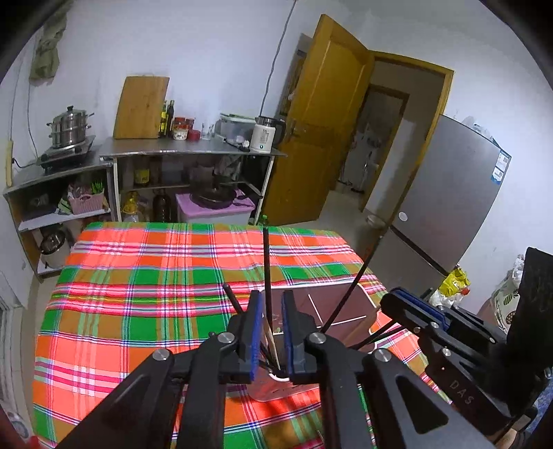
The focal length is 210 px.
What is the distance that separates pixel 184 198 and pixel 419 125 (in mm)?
2928

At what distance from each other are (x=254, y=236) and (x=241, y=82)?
4.687ft

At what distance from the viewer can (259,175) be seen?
1.580 metres

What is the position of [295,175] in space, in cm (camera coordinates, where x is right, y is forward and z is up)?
(18.2, 174.2, 55.7)

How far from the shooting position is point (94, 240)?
1.196 ft

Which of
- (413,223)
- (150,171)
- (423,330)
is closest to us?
(423,330)

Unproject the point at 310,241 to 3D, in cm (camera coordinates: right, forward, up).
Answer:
(10.5, 60.8, 0.1)

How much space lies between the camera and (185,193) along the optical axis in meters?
1.425

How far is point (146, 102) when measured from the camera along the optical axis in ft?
3.169

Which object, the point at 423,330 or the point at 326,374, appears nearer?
the point at 326,374

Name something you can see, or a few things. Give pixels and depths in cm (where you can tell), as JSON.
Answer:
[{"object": "shiny metal utensil holder", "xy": [277, 390], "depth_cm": 22.1}, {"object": "grey fridge", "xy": [449, 207], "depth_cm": 83.9}, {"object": "black chopstick", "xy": [267, 263]}, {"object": "yellow door", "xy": [325, 121], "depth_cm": 155.2}]

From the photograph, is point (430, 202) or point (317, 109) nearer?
point (430, 202)

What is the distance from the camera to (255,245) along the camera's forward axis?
1.706 ft

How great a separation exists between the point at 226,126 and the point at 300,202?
3.274ft

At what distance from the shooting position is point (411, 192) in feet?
3.331

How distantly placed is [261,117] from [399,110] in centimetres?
257.5

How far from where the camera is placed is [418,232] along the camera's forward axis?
1022mm

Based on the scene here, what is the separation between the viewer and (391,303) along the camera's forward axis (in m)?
0.140
